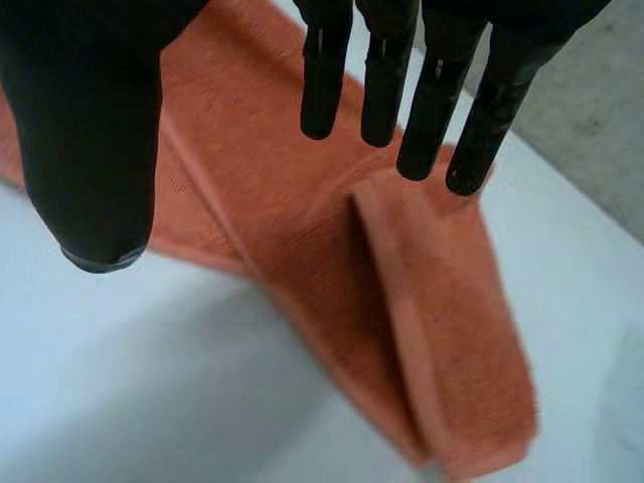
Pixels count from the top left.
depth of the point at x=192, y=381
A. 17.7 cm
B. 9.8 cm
A. 17.7 cm

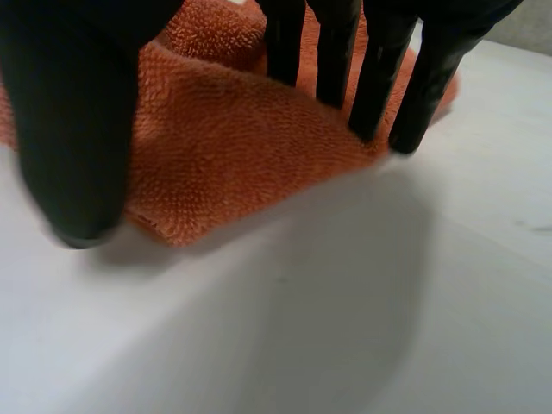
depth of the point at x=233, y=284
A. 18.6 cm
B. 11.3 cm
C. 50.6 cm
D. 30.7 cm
B. 11.3 cm

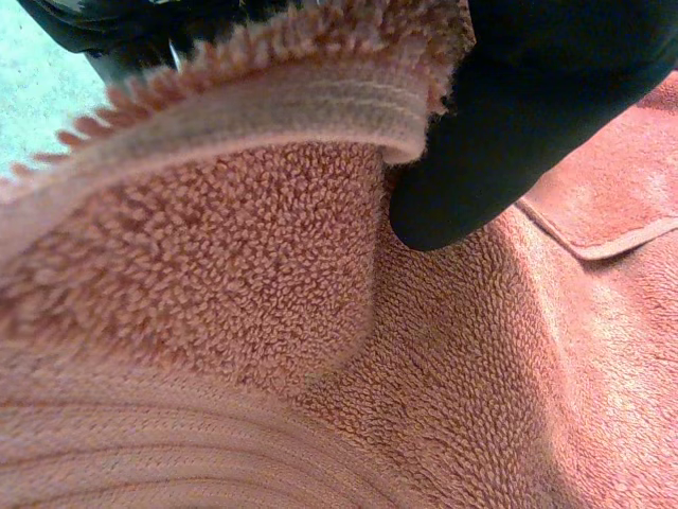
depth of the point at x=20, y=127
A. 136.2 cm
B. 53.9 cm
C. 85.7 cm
B. 53.9 cm

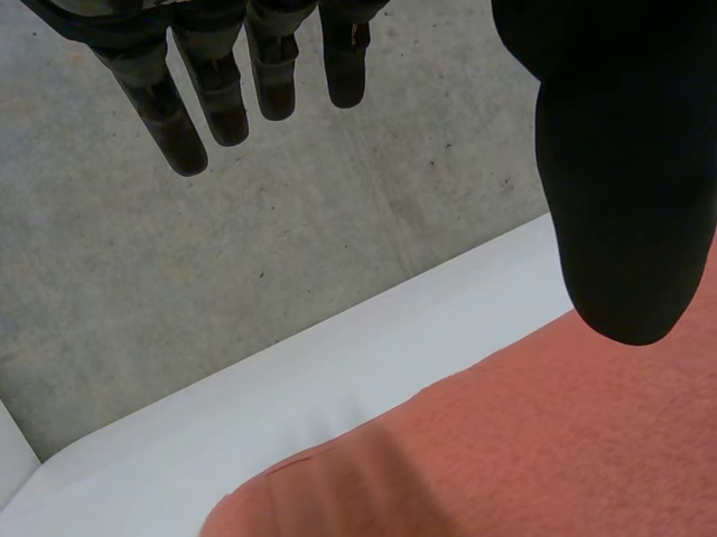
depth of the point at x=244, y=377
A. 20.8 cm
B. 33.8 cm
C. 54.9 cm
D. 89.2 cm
C. 54.9 cm

